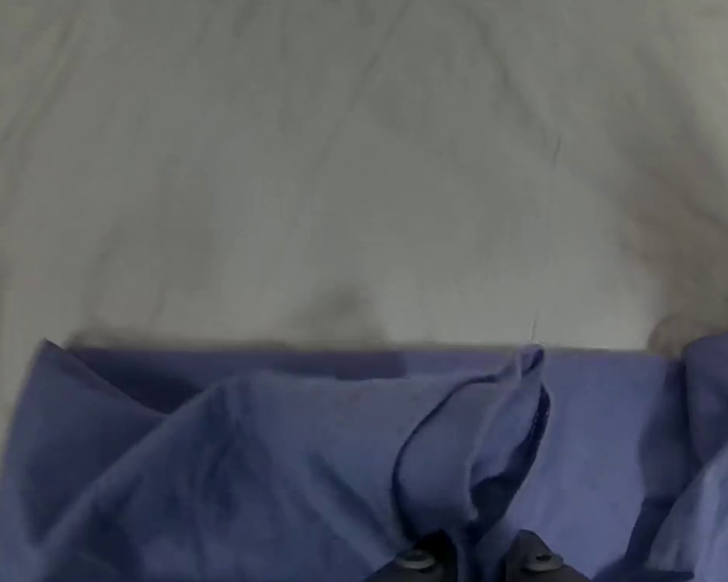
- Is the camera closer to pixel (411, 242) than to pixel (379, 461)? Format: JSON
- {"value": false}
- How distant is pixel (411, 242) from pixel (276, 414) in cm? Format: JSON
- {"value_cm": 9.1}
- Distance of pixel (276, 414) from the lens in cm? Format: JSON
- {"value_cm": 13.9}
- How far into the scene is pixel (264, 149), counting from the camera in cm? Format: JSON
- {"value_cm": 20.2}
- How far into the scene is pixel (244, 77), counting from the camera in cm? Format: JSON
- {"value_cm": 22.1}
